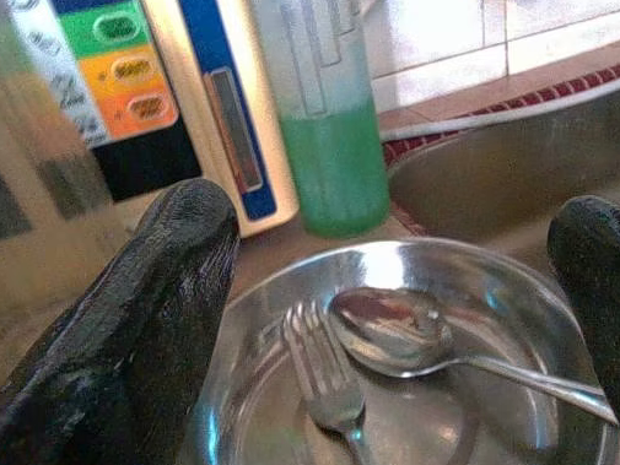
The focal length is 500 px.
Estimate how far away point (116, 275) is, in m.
0.069
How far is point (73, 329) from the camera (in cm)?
6.1
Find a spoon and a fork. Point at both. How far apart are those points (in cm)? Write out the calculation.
Spoon: pixel (393, 330), depth ≈ 23.1 cm
Fork: pixel (325, 373), depth ≈ 22.1 cm
Offset in the image plane ≈ 3.5 cm
Depth offset = 23.1 − 22.1 = 1.0 cm
Straight-line distance = √(offset in the image plane² + depth offset²) = √(3.5² + 1.0²) = 3.6 cm
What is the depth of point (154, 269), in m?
0.070
